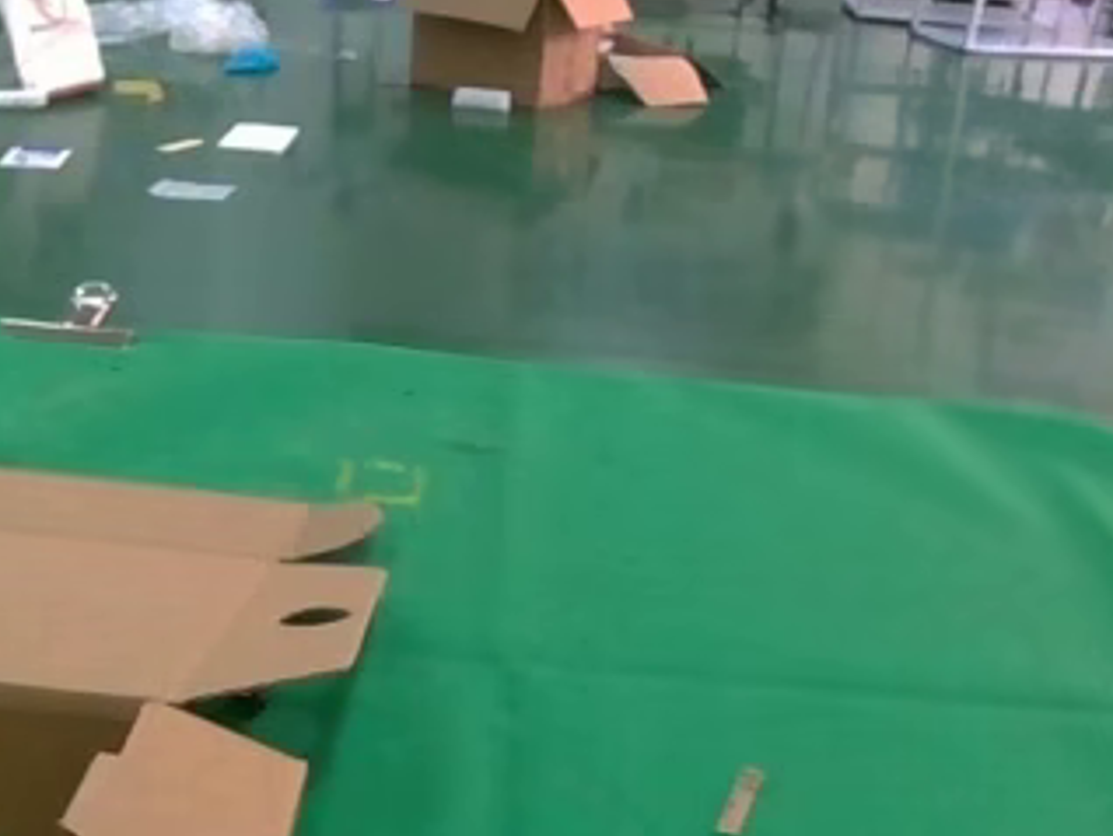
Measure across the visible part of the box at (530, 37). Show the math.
Real size ≈ 55.1 cm
Edge pixels: (414, 29), (599, 42)
Size in pixels = sqrt((599 - 414)^2 + (42 - 29)^2) = 185 px
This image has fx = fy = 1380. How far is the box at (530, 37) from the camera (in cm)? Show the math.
Distance from the camera = focal length * real size / size in pixels = 1380 * 55.1 / 185 = 411.0 cm
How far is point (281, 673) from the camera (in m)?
0.417
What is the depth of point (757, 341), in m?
2.664
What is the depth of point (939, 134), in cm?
403.6
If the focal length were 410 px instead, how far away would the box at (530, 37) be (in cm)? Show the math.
Distance from the camera = focal length * real size / size in pixels = 410 * 55.1 / 185 = 122.1 cm
